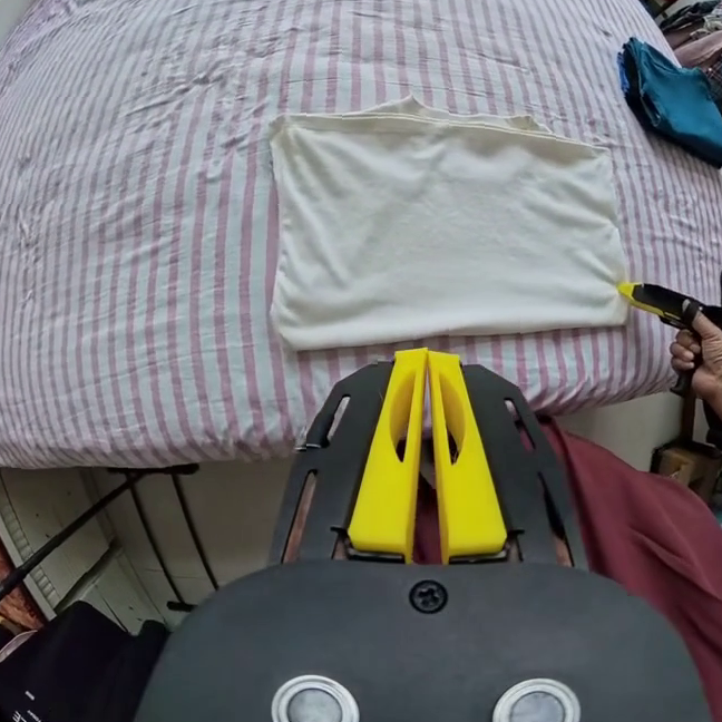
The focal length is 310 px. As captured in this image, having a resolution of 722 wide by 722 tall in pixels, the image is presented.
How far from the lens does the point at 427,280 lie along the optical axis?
0.38 m

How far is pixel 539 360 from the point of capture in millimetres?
384

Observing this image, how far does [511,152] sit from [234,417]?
536 mm

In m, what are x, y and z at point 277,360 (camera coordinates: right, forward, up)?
(-0.103, 0.385, 0.001)

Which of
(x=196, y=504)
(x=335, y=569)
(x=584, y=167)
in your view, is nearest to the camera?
(x=335, y=569)

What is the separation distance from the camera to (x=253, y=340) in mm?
385

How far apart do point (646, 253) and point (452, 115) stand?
417 millimetres

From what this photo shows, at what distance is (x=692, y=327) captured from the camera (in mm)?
271

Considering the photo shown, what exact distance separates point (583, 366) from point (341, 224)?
0.40 meters

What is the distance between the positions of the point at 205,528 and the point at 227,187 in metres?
1.16

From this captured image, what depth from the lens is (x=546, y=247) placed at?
0.38m

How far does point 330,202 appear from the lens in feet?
1.18

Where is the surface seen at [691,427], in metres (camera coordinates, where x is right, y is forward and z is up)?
(1.699, 1.007, -0.375)

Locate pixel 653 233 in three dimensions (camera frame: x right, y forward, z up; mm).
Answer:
(527, 377, 239)

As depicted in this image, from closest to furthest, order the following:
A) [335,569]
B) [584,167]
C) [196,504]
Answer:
[335,569] → [584,167] → [196,504]

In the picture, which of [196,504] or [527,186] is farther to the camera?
[196,504]

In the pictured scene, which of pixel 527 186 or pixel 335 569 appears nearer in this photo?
pixel 335 569

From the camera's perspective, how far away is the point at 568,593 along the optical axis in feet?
0.13

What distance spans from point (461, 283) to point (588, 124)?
430mm

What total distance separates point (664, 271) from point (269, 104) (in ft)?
2.41

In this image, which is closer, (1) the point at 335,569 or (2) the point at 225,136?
(1) the point at 335,569

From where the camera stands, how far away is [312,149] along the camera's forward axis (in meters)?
0.34

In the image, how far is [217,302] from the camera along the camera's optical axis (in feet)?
1.25
